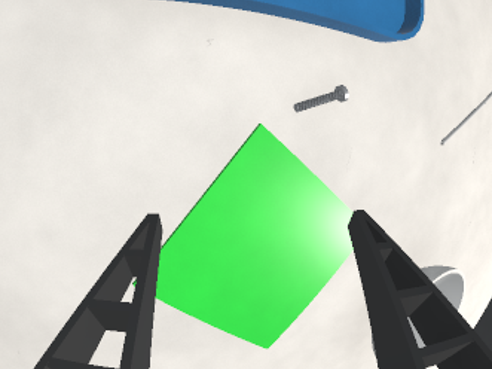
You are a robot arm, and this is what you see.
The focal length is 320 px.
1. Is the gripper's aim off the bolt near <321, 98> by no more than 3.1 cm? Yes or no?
No.
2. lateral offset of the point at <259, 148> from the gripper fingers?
0.5 cm to the right.
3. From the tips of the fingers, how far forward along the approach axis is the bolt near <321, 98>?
6.6 cm.
